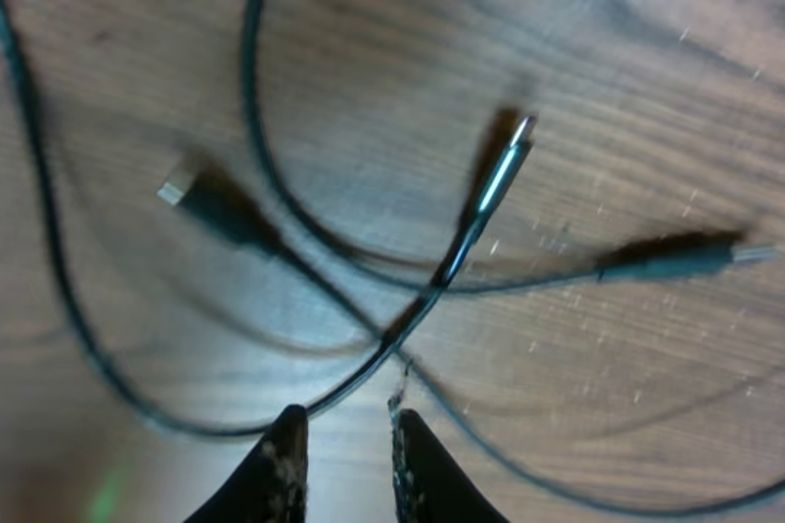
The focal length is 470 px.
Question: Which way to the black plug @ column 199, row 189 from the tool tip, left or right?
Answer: Left

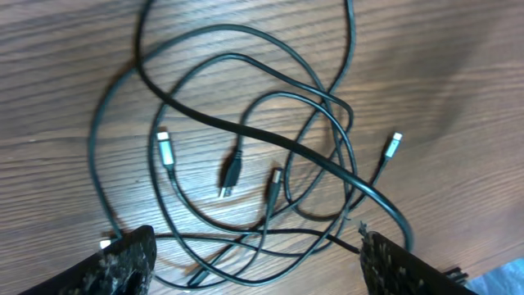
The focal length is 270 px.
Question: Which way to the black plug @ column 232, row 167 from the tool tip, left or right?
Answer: Left

